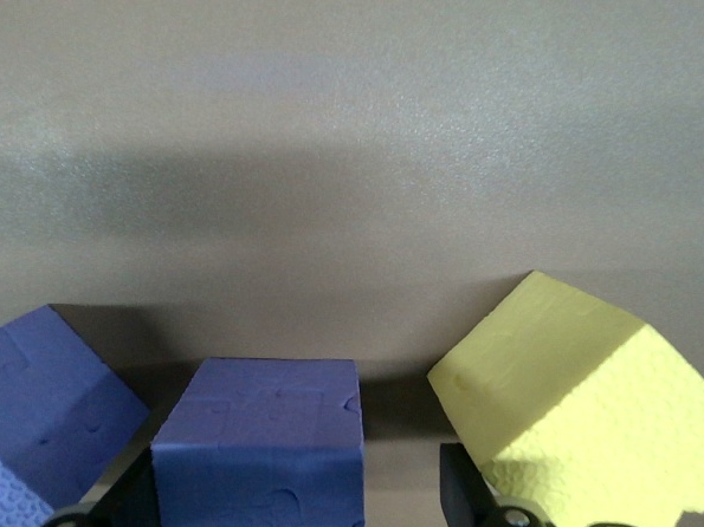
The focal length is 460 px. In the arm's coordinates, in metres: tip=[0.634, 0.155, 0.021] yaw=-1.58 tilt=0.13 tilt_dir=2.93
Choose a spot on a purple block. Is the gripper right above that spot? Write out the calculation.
Purple block: at (260, 467)
Going straight down, the gripper lands at: (306, 451)
Offset right in the image ≈ -0.009 m
Offset up in the image ≈ 0.018 m (as if seen from straight overhead; perspective puts the point's pixel below the landing spot)
Image right, in the arm's axes = (cos(yaw), sin(yaw)) = (cos(-1.58), sin(-1.58)) = (-0.009, -1.000)
Image up, in the arm's axes = (-sin(yaw), cos(yaw)) = (1.000, -0.009)
Move = offset right × image right + offset up × image up = -0.009 × (-0.009, -1.000) + 0.018 × (1.000, -0.009) = (0.018, 0.009) m
Goal = tip + move = (0.634, 0.155) + (0.018, 0.009) = (0.652, 0.164) m
Distance to move = √(0.018² + 0.009²) = 0.02012 m
Lined up (within 0.02 m)? 0.02012 ≥ 0.02, so no
